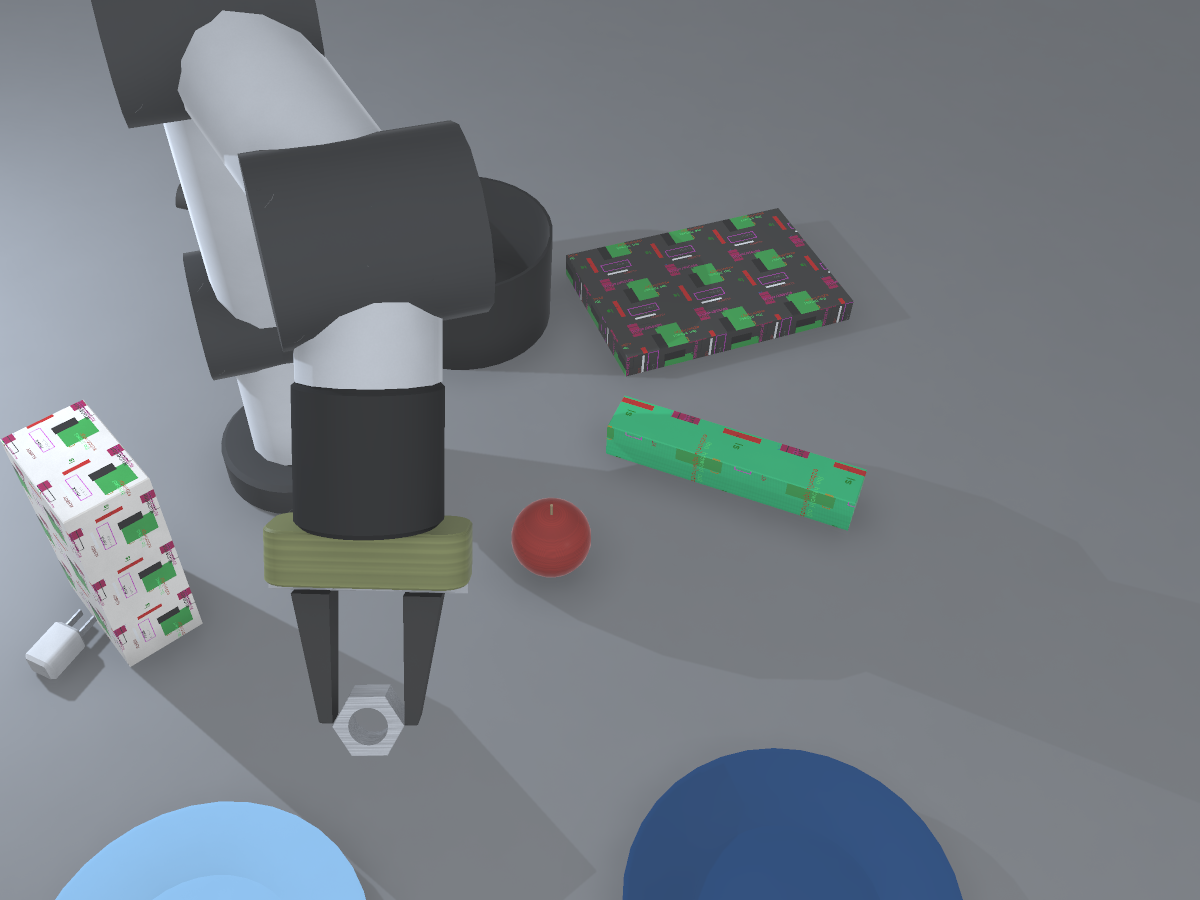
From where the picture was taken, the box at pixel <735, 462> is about 0.993m away.
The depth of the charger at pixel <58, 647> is 0.869m.
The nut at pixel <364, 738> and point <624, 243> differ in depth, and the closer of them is the nut at pixel <364, 738>.
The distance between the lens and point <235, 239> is 0.748m.
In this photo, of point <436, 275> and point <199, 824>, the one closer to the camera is point <436, 275>.
